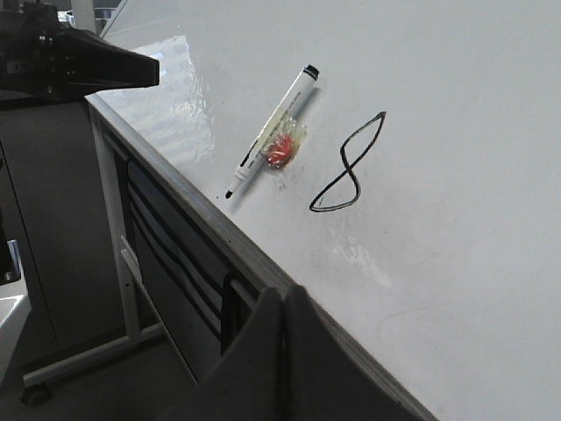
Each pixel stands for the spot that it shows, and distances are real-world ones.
Pixel (394, 348) lies at a distance from pixel (136, 34) of about 71.3cm.
The z-distance from the camera to pixel (416, 16) is 35.4cm.
The depth of pixel (136, 34) minus the depth of pixel (381, 341) comes out to 49.8cm.
The distance from the camera to pixel (166, 275) comes out to 73.1cm.
The camera is separated from pixel (394, 348) by 26.0cm.
From the lens, pixel (324, 144) is about 36.4cm away.
The photo places pixel (494, 306) at a depth of 23.3cm.
